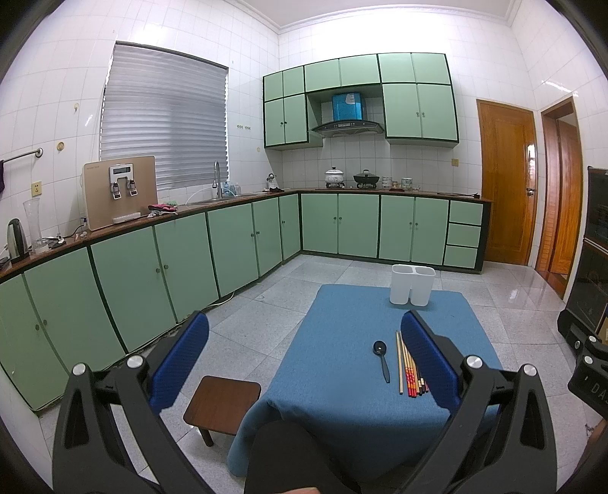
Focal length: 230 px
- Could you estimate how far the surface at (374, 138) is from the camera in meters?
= 2.59
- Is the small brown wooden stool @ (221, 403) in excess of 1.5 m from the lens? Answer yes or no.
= no
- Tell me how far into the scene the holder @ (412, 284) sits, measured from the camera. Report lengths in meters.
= 0.71
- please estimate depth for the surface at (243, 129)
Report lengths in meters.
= 2.43
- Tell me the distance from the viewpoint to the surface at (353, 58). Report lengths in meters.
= 1.95
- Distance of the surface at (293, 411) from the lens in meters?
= 0.40
